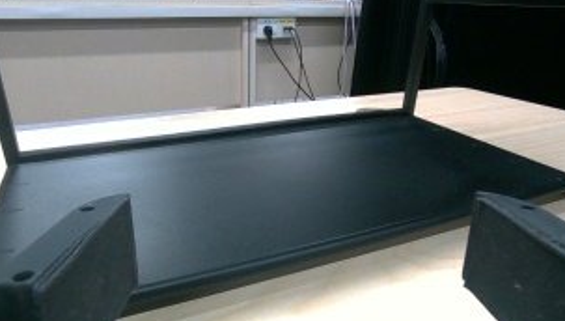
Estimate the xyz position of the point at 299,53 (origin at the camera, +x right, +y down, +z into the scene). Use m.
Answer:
(0.065, -0.423, 1.637)

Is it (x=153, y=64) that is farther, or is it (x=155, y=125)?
(x=153, y=64)

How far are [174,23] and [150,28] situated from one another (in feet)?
0.276

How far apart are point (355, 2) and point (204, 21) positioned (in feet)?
2.056

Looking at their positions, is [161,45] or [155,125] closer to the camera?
[155,125]

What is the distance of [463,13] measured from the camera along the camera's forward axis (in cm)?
122.8

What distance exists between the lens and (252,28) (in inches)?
59.61

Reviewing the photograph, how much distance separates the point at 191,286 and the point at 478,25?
125.1cm

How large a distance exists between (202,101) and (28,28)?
0.591 metres

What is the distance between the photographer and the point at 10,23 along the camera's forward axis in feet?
3.883

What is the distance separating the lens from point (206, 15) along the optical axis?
4.617 feet

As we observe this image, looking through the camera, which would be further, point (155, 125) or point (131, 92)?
point (131, 92)

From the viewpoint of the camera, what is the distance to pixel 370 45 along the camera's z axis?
4.456 feet

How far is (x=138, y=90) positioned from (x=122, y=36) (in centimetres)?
18.4

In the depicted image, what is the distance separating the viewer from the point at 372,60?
54.30 inches

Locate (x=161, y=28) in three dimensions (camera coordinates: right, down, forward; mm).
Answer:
(-411, -443, 1379)

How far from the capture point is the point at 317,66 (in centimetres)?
170.3

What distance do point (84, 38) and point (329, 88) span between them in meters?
0.961

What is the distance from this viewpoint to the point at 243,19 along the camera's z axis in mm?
1489

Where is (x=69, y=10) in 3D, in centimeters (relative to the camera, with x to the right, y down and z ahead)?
(-64.6, -45.5, 122.6)

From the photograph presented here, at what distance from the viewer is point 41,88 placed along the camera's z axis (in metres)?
1.277
